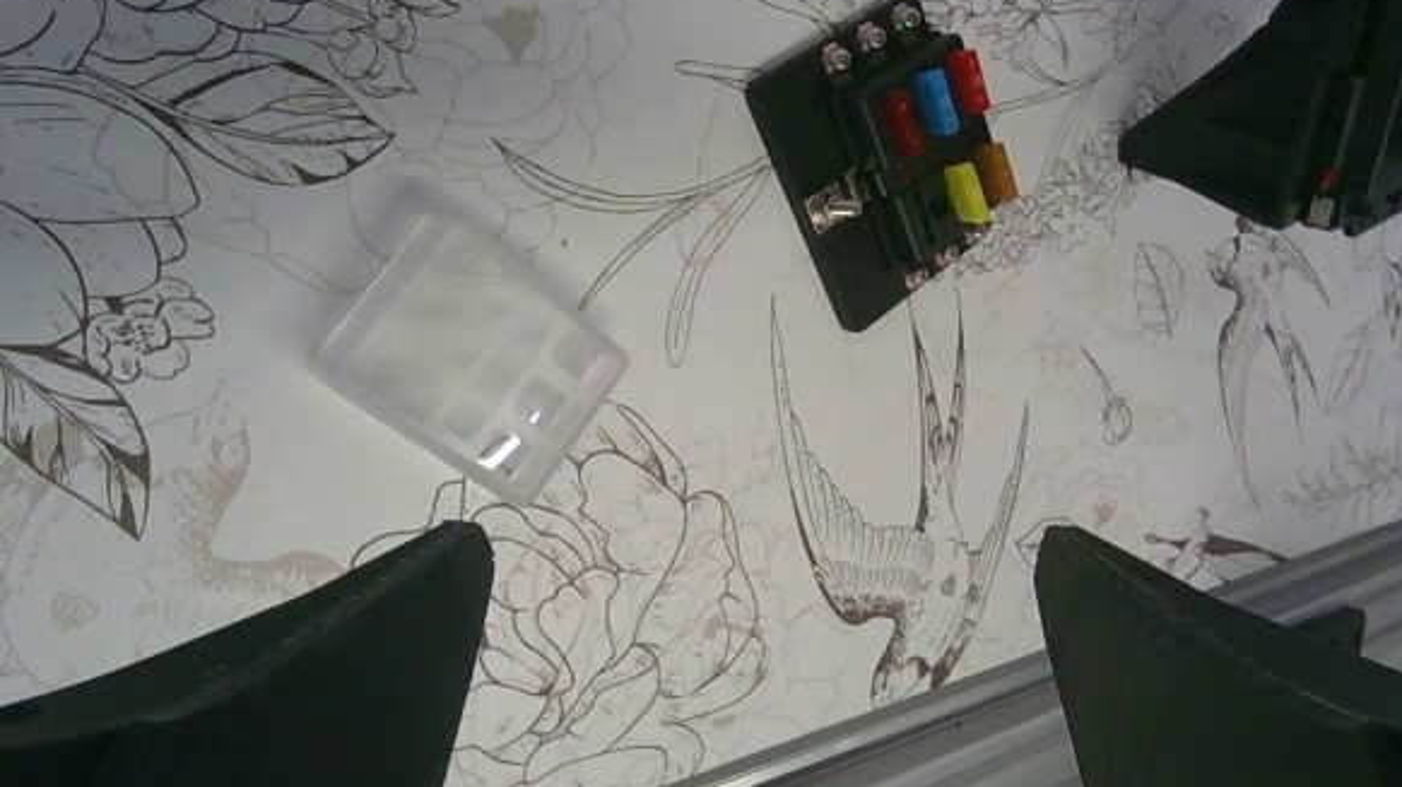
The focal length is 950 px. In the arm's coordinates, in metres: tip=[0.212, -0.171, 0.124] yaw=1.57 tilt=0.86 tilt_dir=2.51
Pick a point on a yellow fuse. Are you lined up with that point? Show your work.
Yellow fuse: pixel (967, 191)
Going straight down, the gripper lands at: (487, 416)
Offset right in the picture ≈ 0.144 m
Offset up in the picture ≈ 0.058 m
Picture right, in the arm's axes = (cos(yaw), sin(yaw)) = (cos(1.57), sin(1.57)) = (0.001, 1.000)
Picture up, in the arm's axes = (-sin(yaw), cos(yaw)) = (-1.000, 0.001)
Move = offset right × picture right + offset up × picture up = 0.144 × (0.001, 1.000) + 0.058 × (-1.000, 0.001) = (-0.058, 0.144) m
Goal = tip + move = (0.212, -0.171) + (-0.058, 0.144) = (0.154, -0.027) m
Length of the move = √((-0.058)² + 0.144²) = 0.155 m
Lined up (within 0.02 m)? 0.155 ≥ 0.02, so no
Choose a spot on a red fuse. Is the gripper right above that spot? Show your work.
Red fuse: pixel (967, 78)
Going straight down, the gripper lands at: (487, 416)
Offset right in the picture ≈ 0.142 m
Offset up in the picture ≈ 0.091 m
Picture right, in the arm's axes = (cos(yaw), sin(yaw)) = (cos(1.57), sin(1.57)) = (0.001, 1.000)
Picture up, in the arm's axes = (-sin(yaw), cos(yaw)) = (-1.000, 0.001)
Move = offset right × picture right + offset up × picture up = 0.142 × (0.001, 1.000) + 0.091 × (-1.000, 0.001) = (-0.091, 0.142) m
Goal = tip + move = (0.212, -0.171) + (-0.091, 0.142) = (0.121, -0.029) m
Length of the move = √((-0.091)² + 0.142²) = 0.169 m
Lined up (within 0.02 m)? 0.169 ≥ 0.02, so no
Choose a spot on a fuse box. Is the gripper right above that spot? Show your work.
Fuse box: pixel (892, 162)
Going straight down, the gripper lands at: (487, 416)
Offset right in the picture ≈ 0.120 m
Offset up in the picture ≈ 0.067 m
Picture right, in the arm's axes = (cos(yaw), sin(yaw)) = (cos(1.57), sin(1.57)) = (0.001, 1.000)
Picture up, in the arm's axes = (-sin(yaw), cos(yaw)) = (-1.000, 0.001)
Move = offset right × picture right + offset up × picture up = 0.120 × (0.001, 1.000) + 0.067 × (-1.000, 0.001) = (-0.067, 0.120) m
Goal = tip + move = (0.212, -0.171) + (-0.067, 0.120) = (0.145, -0.051) m
Length of the move = √((-0.067)² + 0.120²) = 0.137 m
Lined up (within 0.02 m)? 0.137 ≥ 0.02, so no
